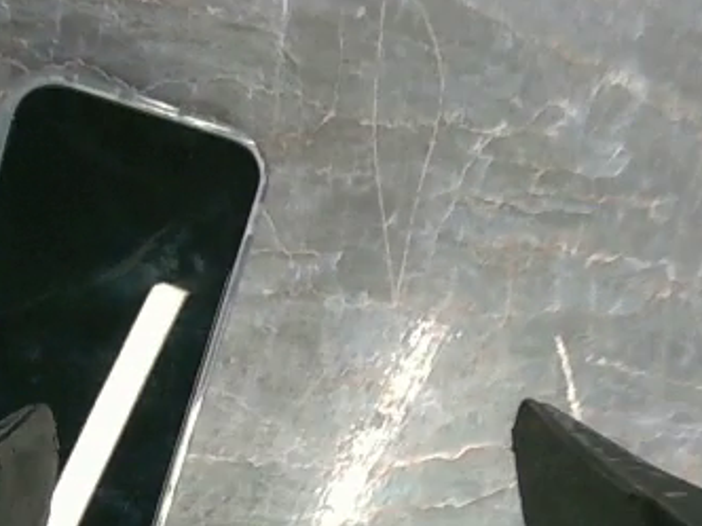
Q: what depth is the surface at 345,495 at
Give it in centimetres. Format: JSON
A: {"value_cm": 29.0}
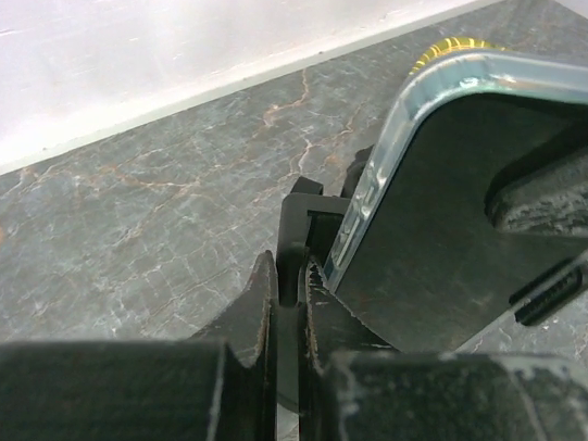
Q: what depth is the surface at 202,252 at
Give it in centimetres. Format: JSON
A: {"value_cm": 34.5}
